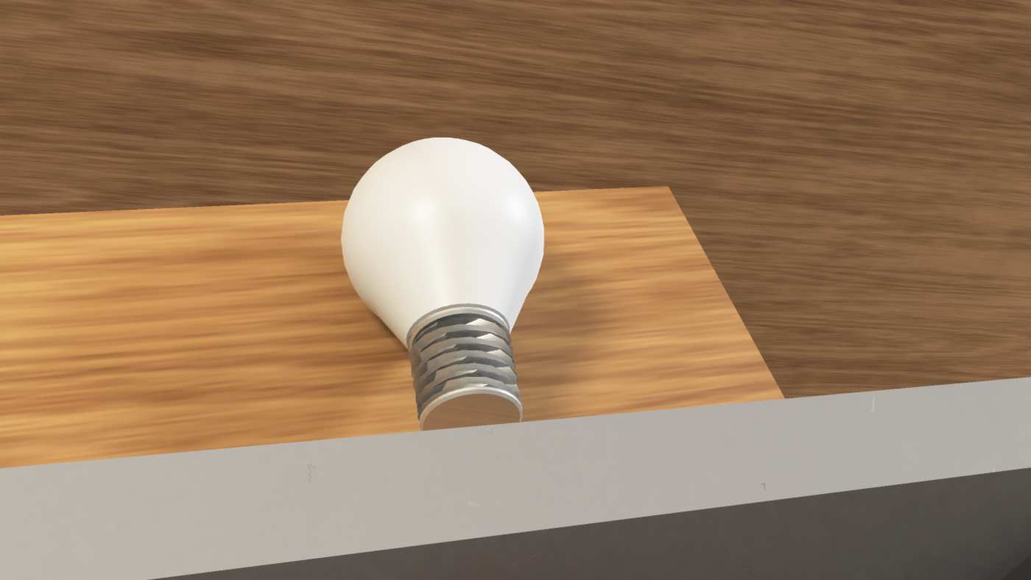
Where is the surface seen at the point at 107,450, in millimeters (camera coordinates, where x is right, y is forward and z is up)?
(-62, 272, -24)

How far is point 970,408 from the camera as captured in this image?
0.794ft

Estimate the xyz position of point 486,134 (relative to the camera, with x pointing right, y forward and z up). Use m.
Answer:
(-0.012, 0.738, 0.064)

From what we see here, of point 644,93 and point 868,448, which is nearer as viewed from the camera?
point 868,448

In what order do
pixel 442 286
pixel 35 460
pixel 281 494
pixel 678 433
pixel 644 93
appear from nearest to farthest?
pixel 281 494, pixel 678 433, pixel 35 460, pixel 442 286, pixel 644 93

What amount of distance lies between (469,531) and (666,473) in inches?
1.14

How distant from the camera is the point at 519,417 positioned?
283 mm

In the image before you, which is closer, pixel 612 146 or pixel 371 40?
pixel 371 40

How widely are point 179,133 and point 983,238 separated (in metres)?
0.429

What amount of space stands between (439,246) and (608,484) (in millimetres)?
89

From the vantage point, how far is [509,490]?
0.200 metres

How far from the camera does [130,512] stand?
17.8 cm

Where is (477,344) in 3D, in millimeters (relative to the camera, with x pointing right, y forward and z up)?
(-6, 283, -9)

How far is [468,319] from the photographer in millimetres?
285

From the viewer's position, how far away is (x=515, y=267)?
0.961ft

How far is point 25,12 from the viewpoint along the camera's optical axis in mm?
618

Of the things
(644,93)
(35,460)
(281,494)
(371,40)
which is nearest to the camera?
(281,494)

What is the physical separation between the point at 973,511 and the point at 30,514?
132mm

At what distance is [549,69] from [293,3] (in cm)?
11.6

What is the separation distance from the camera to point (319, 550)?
0.184m

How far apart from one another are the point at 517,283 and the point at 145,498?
0.399 ft

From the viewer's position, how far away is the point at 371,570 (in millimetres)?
191

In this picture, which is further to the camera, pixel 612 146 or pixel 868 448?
pixel 612 146
